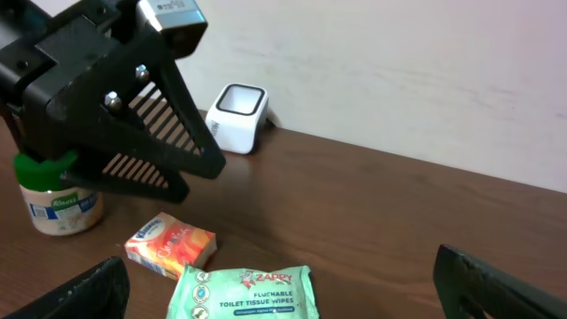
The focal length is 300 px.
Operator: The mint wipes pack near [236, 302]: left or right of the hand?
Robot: I'd say left.
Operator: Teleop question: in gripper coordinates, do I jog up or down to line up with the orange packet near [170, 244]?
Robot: For pointing at the orange packet near [170, 244], the required vertical shift in the gripper's own frame is down.
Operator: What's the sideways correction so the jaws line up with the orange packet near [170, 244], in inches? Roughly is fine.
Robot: For the orange packet near [170, 244]: 4 inches to the left.
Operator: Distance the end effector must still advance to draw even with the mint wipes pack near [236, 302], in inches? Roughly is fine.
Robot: About 4 inches, forward only.
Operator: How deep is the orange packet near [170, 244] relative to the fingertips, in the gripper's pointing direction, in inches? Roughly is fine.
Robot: 6 inches along the approach axis.
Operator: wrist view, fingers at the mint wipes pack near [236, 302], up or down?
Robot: Move the hand down.
